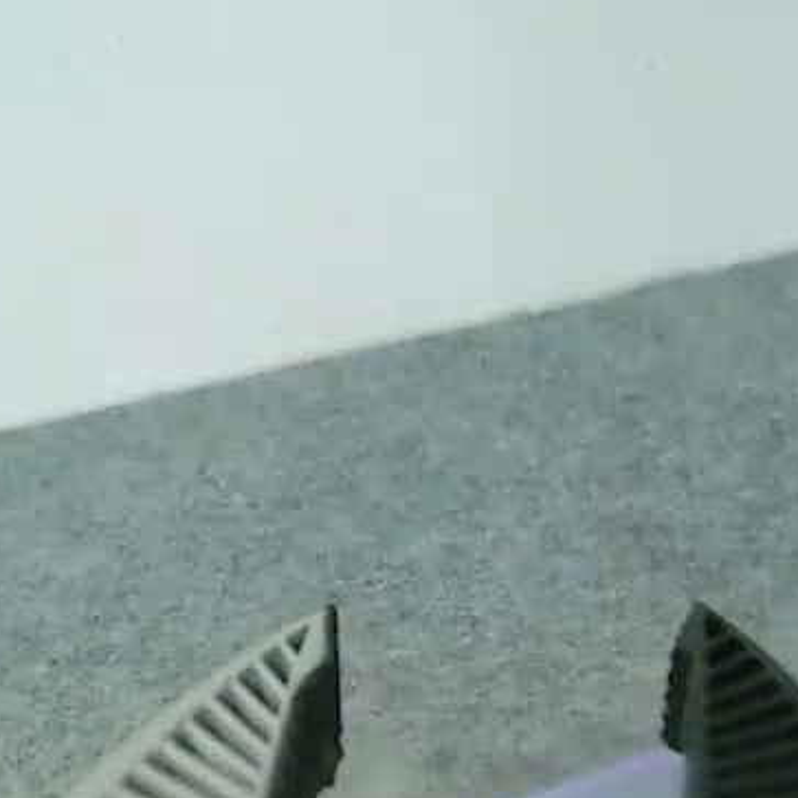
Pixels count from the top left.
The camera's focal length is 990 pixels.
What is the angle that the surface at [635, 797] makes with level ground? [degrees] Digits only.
3
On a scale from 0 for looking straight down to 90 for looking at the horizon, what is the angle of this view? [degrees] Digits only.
53
